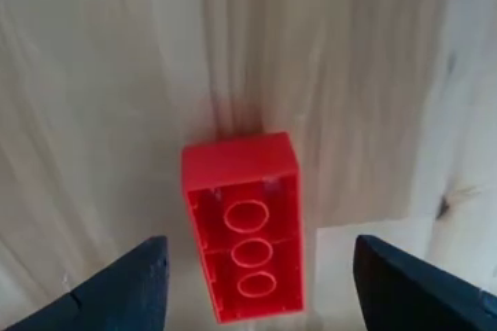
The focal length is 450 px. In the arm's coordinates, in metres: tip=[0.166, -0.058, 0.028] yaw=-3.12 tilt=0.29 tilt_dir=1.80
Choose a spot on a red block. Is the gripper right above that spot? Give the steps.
Red block: pixel (243, 227)
Spot straight below the gripper: (258, 206)
Offset right in the picture ~ -0.003 m
Offset up in the picture ~ -0.007 m
Picture right, in the arm's axes = (cos(yaw), sin(yaw)) = (cos(-3.12), sin(-3.12)) = (-1.000, -0.022)
Picture up, in the arm's axes = (-sin(yaw), cos(yaw)) = (0.022, -1.000)
Move = offset right * picture right + offset up * picture up = -0.003 * (-1.000, -0.022) + (-0.007) * (0.022, -1.000) = (0.003, 0.007) m
Goal = tip + move = (0.166, -0.058) + (0.003, 0.007) = (0.169, -0.051) m
Distance to move = sqrt(0.003**2 + 0.007**2) = 0.008 m
Lined up (within 0.02 m)? 0.008 < 0.02, so yes
